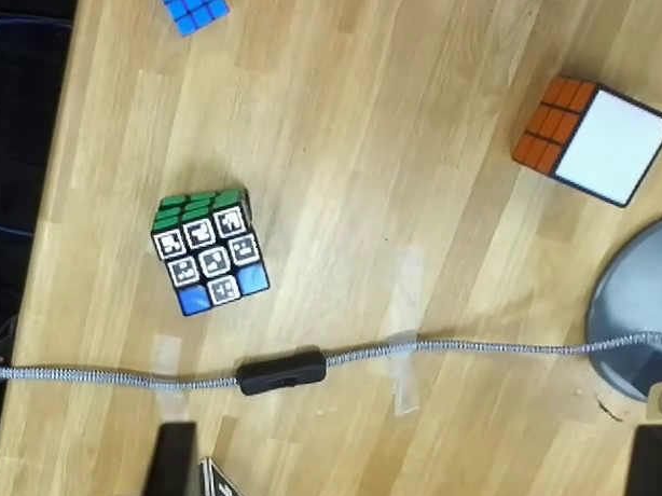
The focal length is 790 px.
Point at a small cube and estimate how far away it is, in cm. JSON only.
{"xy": [592, 140], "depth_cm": 44.9}
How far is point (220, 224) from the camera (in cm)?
44.7
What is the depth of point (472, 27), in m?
0.472
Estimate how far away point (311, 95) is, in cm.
47.8
